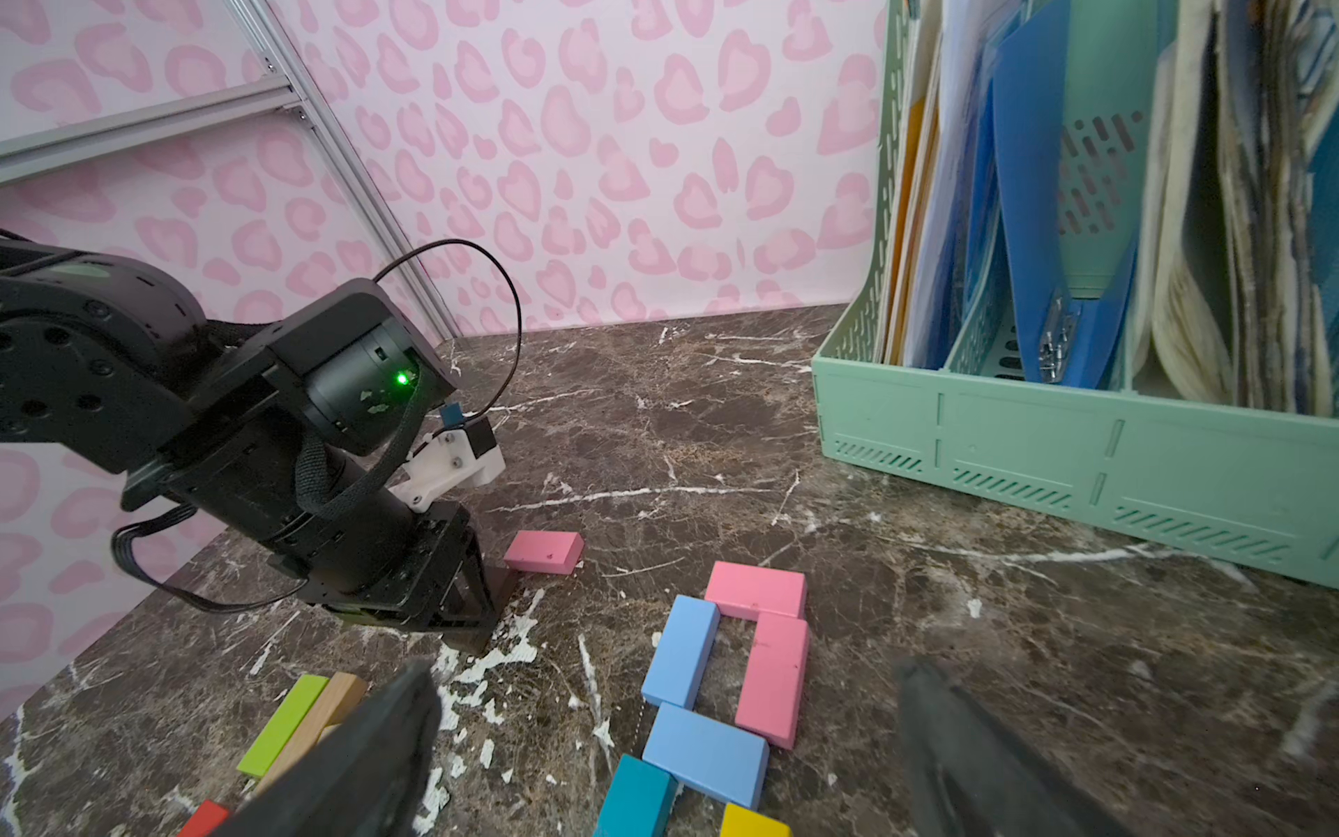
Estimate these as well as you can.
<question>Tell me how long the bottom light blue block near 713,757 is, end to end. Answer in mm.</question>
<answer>~61 mm</answer>
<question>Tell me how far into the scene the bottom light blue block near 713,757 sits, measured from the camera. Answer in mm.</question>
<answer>~239 mm</answer>
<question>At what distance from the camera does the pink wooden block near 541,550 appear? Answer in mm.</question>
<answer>~382 mm</answer>
